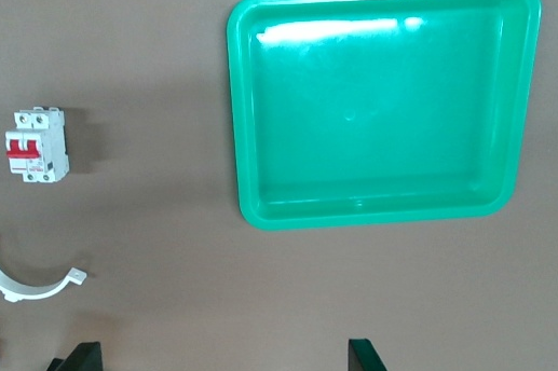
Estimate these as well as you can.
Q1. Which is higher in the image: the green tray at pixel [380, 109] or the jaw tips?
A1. the green tray at pixel [380, 109]

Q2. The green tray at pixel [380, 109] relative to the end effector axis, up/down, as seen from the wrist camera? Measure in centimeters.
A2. up 12.3

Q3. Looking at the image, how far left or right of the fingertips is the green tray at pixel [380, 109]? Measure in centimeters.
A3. right 16.4

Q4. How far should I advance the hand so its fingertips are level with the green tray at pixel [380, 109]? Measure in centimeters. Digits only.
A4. 34.2

